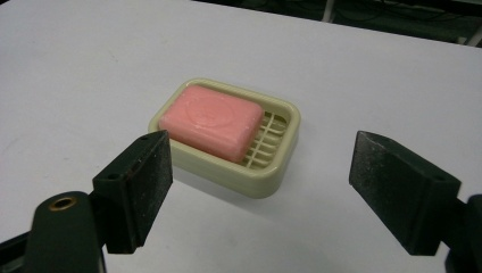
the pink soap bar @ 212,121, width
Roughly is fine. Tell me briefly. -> 5 cm
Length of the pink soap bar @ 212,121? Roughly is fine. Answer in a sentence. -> It measures roughly 7 cm.
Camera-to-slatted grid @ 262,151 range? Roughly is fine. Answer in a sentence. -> The depth is 21 cm.
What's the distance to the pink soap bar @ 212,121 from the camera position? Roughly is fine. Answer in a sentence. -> It's 20 cm away.
